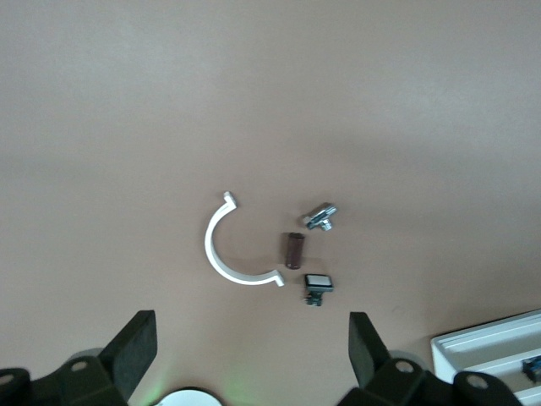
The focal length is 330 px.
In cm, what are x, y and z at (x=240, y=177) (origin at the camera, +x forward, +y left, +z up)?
(55.8, 5.6, 5.0)

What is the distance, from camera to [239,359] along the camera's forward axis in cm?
67.7

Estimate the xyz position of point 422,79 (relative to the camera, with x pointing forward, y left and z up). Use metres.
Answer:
(0.526, -0.241, 0.206)

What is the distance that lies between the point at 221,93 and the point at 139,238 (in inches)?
11.41

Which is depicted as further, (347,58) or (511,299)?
(511,299)

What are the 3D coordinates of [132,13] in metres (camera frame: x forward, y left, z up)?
(0.475, 0.206, 0.282)

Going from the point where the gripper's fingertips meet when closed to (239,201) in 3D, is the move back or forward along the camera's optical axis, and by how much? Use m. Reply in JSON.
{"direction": "forward", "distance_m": 0.408}

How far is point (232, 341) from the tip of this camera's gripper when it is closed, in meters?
0.545

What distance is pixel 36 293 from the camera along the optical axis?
60.3 cm

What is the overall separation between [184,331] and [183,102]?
1.427ft

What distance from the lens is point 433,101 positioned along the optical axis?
1.764 ft

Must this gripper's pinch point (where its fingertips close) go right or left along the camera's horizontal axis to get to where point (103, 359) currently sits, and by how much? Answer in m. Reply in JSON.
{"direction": "left", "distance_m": 0.050}

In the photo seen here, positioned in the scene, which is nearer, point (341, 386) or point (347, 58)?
point (347, 58)

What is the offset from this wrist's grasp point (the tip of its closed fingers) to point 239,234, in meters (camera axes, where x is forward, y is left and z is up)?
(0.426, 0.050, 0.012)

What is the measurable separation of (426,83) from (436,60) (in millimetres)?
36

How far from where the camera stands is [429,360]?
2.325 feet

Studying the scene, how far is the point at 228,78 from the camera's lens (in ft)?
1.671

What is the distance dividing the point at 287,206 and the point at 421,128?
26.2 cm

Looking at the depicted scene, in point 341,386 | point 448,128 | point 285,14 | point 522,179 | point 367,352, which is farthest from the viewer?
point 341,386

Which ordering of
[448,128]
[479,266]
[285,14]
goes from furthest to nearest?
[479,266] > [448,128] > [285,14]

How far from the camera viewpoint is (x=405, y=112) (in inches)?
21.29

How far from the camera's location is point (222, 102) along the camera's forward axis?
1.706 ft

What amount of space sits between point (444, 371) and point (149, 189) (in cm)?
65.7

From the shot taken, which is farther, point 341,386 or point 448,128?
point 341,386

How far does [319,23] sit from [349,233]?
353 mm

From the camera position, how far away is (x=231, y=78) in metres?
0.510

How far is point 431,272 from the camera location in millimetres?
639
